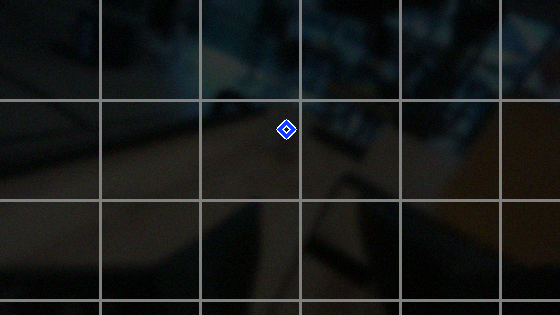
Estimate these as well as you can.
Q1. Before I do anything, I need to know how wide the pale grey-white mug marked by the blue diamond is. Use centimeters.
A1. 9.3 cm or so.

